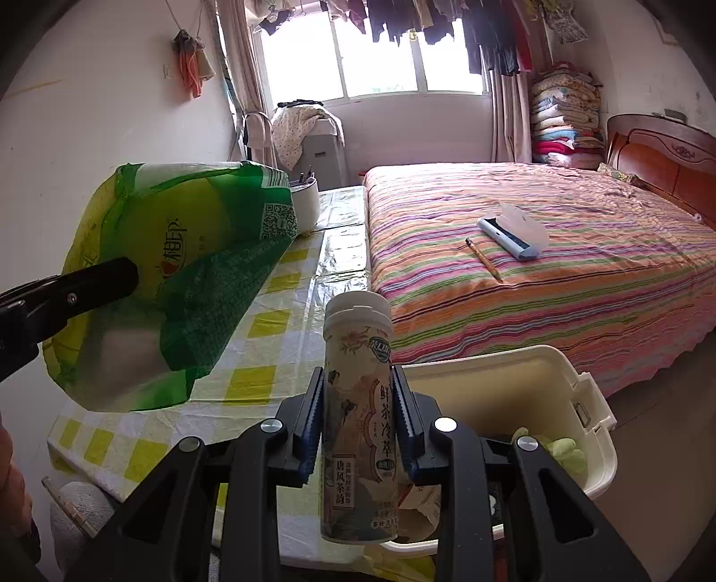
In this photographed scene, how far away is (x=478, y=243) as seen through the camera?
448mm

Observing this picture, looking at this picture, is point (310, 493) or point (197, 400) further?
point (197, 400)

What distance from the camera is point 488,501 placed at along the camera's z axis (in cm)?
4.6

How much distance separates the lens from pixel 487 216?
559 mm

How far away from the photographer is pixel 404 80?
2.033 m

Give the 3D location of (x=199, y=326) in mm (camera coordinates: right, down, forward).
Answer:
(-57, 8, 87)

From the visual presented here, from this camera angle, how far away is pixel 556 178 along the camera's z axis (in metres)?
0.979

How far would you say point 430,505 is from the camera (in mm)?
238

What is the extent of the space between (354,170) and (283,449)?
284.7 centimetres

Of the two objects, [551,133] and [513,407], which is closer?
[513,407]

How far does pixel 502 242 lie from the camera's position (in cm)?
42.0

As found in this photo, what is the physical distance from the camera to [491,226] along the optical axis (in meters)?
0.456

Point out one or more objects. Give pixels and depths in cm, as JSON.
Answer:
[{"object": "bin", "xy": [560, 385], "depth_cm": 22.1}, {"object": "tea bottle", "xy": [358, 403], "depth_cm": 9.4}]

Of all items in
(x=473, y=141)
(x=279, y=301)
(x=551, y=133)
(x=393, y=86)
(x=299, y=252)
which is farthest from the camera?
(x=473, y=141)

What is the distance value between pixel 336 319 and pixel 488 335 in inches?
12.40

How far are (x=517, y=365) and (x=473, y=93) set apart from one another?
9.930 ft

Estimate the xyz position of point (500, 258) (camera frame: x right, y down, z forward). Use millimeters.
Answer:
(230, -74, 398)

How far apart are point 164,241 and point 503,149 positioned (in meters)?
3.026
